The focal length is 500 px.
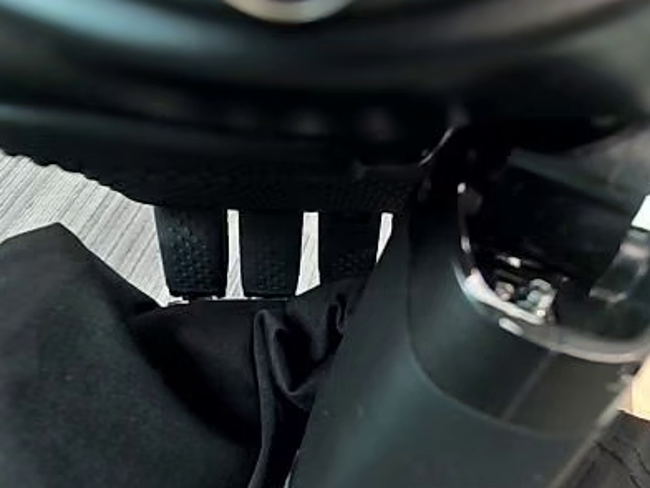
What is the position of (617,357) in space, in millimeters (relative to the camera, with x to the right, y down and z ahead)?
(35, 14, 60)

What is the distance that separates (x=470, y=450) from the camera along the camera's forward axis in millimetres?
64

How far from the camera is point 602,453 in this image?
201 millimetres

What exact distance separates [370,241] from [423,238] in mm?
45

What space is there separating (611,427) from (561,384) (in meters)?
0.182

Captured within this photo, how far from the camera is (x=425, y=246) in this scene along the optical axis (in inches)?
2.67

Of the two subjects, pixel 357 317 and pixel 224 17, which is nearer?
pixel 224 17

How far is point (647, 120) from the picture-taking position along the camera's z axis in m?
0.063

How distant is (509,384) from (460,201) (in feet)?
0.081

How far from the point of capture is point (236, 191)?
0.091 meters

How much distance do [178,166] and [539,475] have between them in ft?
0.216

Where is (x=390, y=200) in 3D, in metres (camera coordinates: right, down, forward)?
(0.012, -0.007, 0.090)

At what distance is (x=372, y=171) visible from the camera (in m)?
0.077

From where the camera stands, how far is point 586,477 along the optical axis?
0.191 meters

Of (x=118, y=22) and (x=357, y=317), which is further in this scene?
(x=357, y=317)

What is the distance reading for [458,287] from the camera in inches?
2.38

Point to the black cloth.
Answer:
(19, 455)
